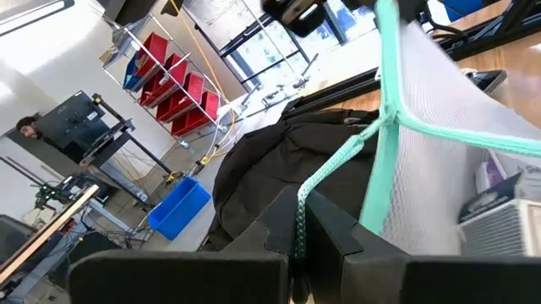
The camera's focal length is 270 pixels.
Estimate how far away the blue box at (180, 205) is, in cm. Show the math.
Actual span ≈ 56.8 cm
Endpoints: (157, 230), (200, 185)
Span in the image = √((200 − 157)² + (230 − 185)²) = 62 px
Distance from the camera = focal length × actual span / span in the image = 270 × 56.8 / 62 = 247.4 cm
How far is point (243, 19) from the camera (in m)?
3.393
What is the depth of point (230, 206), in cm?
50.8
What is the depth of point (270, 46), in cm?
354.9
